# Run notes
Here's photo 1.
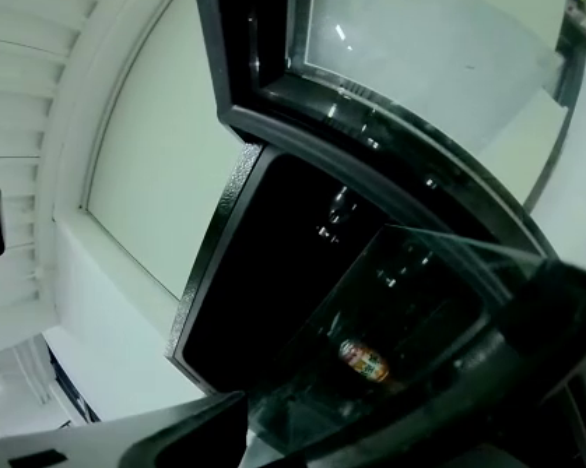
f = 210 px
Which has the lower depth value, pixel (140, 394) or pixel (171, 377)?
Pixel (171, 377) is closer.
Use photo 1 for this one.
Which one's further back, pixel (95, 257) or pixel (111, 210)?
I think pixel (111, 210).
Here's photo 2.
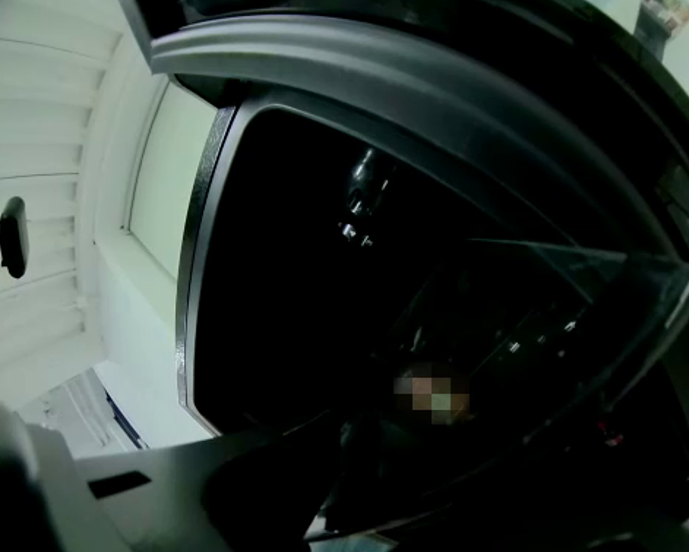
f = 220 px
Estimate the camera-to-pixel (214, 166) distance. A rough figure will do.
Pixel (214, 166) sits about 0.11 meters away.
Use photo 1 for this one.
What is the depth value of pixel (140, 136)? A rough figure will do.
Roughly 0.95 meters from the viewpoint.
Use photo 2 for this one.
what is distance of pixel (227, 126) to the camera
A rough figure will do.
That's 0.11 meters.
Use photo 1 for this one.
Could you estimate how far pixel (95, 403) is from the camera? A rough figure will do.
1.21 meters, roughly.
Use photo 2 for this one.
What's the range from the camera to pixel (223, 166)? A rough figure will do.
0.11 meters or so.
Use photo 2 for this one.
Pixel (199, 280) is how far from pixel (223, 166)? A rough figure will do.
I'd say 0.08 meters.
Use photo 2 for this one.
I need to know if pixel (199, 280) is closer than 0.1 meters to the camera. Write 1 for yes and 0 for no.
0
